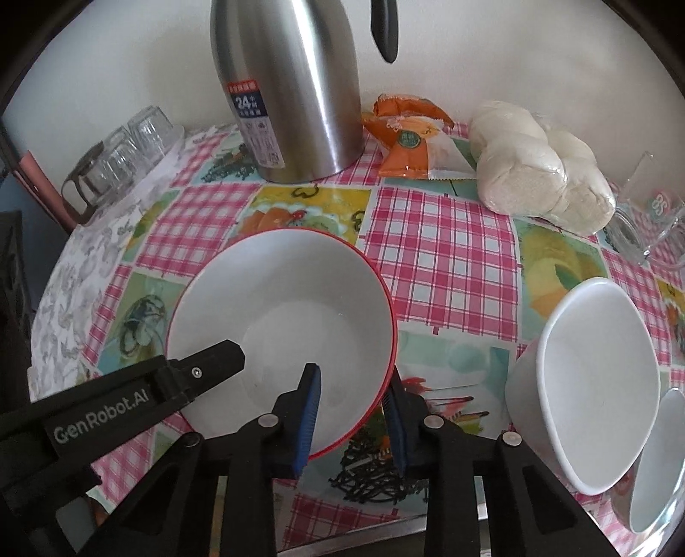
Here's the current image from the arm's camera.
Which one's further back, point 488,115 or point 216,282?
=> point 488,115
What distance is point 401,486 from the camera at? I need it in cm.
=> 12.5
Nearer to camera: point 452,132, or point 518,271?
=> point 518,271
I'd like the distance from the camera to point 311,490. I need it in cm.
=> 13.0
